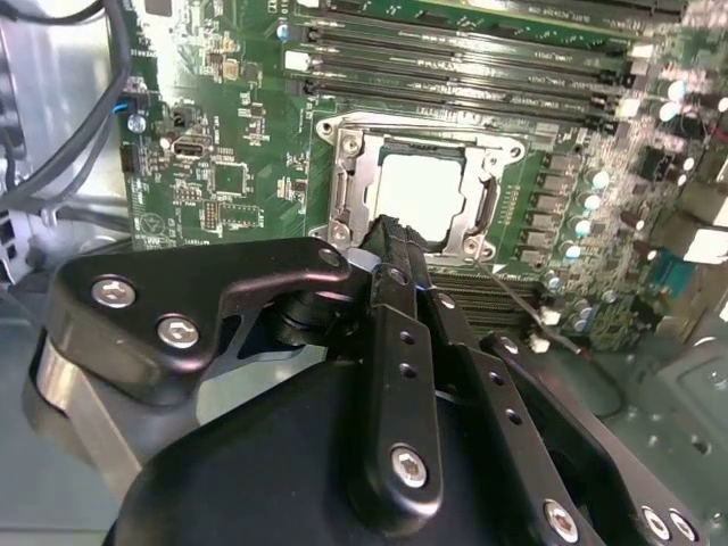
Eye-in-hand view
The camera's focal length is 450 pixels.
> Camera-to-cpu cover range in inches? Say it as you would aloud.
nine inches
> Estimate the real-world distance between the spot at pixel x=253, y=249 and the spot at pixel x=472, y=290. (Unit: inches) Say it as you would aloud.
seven inches
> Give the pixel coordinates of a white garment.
not visible
